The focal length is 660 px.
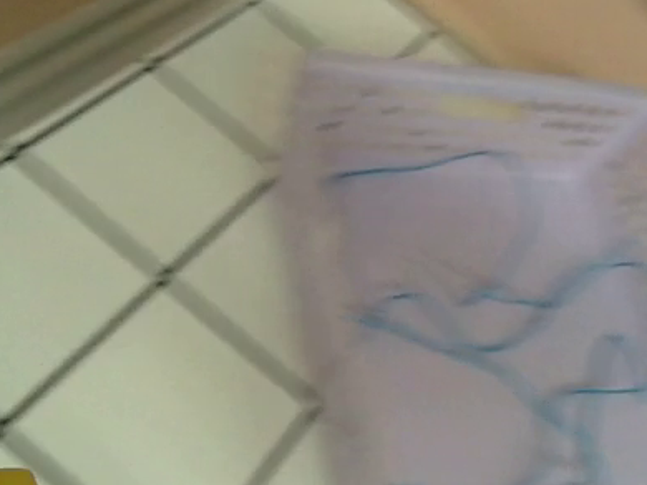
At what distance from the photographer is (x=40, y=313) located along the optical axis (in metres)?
0.307

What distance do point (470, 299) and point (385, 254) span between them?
58mm

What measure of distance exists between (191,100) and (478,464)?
26.4cm

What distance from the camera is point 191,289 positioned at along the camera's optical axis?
0.337m

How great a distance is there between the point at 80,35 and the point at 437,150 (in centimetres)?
22.4

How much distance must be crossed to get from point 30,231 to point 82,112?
8.0 cm

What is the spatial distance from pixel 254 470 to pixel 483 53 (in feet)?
1.232

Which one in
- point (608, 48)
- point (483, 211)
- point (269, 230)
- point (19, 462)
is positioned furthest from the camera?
point (608, 48)

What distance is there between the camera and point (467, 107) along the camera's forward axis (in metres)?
0.398

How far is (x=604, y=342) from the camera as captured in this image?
0.405 m

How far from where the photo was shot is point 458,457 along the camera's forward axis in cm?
33.4

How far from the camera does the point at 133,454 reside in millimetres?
289

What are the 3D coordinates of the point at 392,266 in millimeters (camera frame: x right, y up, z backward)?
(40, -14, -380)

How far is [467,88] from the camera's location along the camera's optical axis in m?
0.372

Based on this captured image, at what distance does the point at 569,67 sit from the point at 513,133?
12.0cm

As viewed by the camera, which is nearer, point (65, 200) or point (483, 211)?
point (65, 200)

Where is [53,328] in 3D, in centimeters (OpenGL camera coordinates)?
(-12.3, -3.9, -30.6)

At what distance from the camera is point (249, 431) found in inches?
12.21

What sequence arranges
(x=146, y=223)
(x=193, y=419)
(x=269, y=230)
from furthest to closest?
(x=269, y=230) > (x=146, y=223) > (x=193, y=419)

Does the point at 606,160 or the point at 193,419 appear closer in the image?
the point at 193,419

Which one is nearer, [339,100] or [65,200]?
[65,200]

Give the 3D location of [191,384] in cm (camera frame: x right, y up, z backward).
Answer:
(-6.2, -6.7, -31.3)

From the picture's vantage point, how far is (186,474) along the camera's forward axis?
0.292 meters
